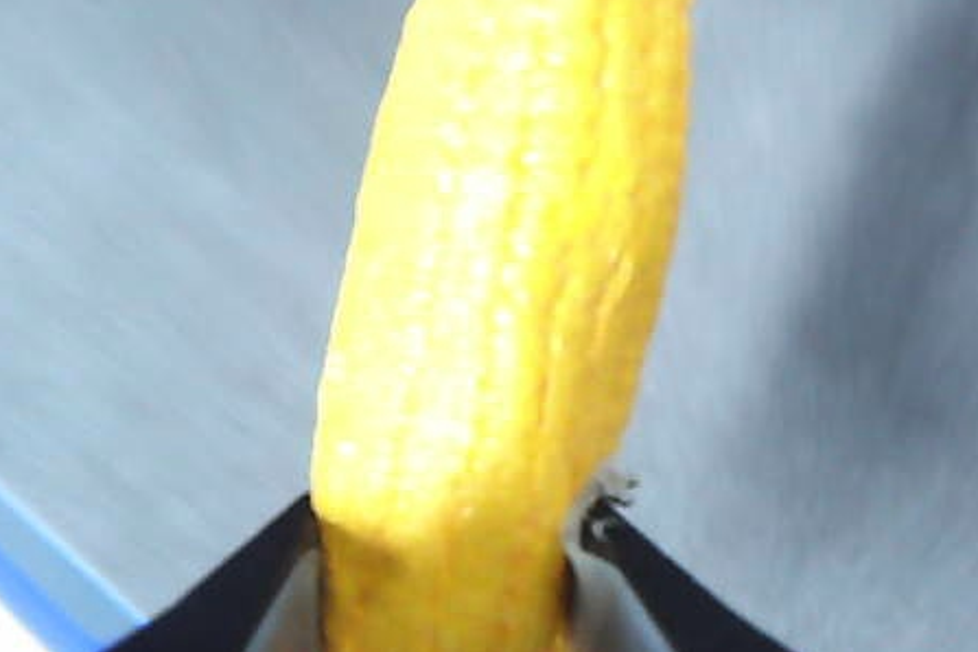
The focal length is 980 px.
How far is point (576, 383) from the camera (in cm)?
10.7
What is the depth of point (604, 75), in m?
0.102
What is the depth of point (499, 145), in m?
0.103
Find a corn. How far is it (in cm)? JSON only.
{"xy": [497, 289], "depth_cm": 10.4}
